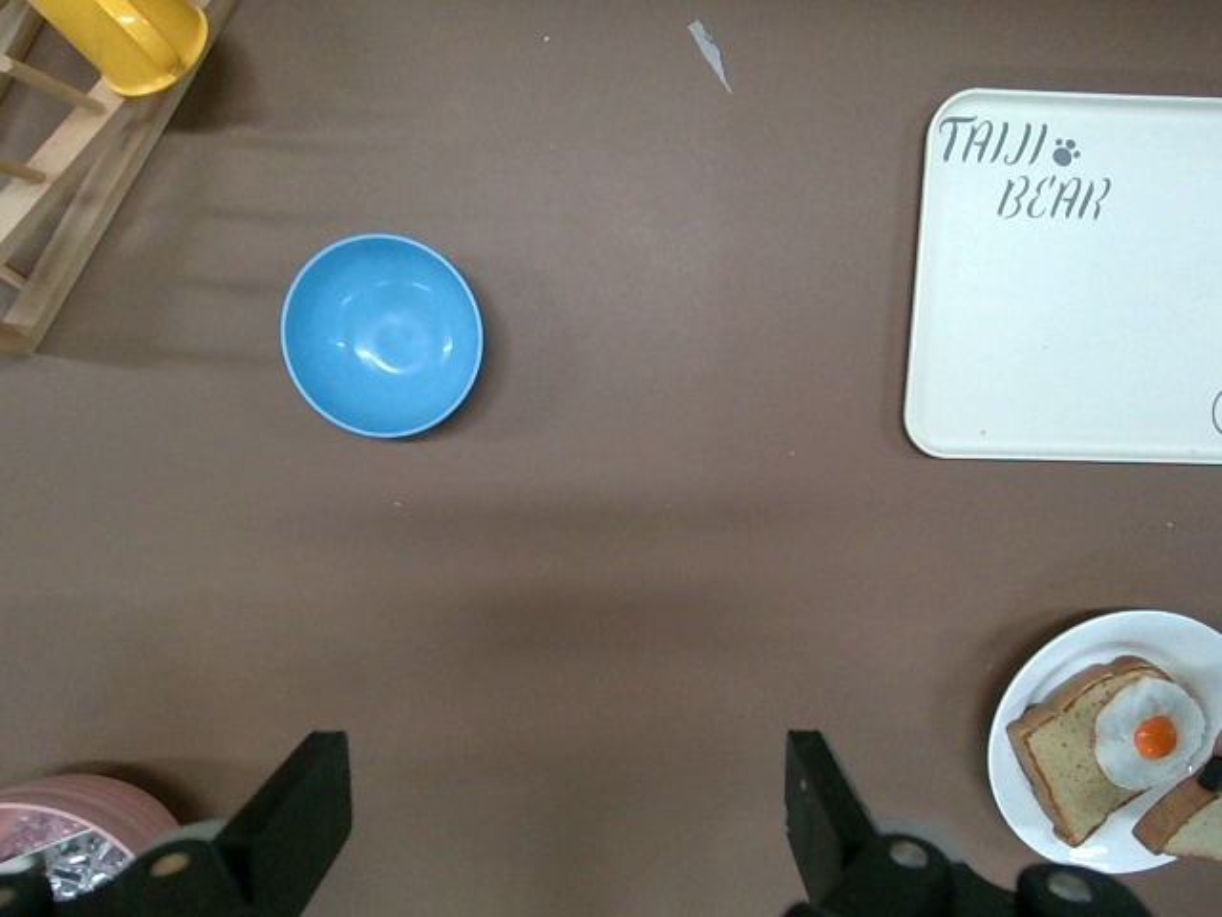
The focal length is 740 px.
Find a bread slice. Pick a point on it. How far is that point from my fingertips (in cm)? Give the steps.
Where the fingertips would meet: pixel (570, 746), depth ≈ 16.4 cm
Bread slice: pixel (1180, 826), depth ≈ 49.1 cm
Ahead = object depth - fingertip depth = 49.1 - 16.4 = 32.7 cm
Right of the fingertips ≈ 38.7 cm
Down from the fingertips ≈ 17.8 cm
Distance = sqrt(ahead^2 + right^2 + down^2) = sqrt(32.7^2 + 38.7^2 + 17.8^2) = 53.7 cm
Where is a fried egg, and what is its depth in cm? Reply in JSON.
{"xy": [1148, 736], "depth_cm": 57.0}
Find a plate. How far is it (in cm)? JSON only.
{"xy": [1180, 644], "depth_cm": 57.9}
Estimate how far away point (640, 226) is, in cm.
54.2
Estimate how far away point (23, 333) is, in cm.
51.8
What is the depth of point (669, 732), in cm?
59.9
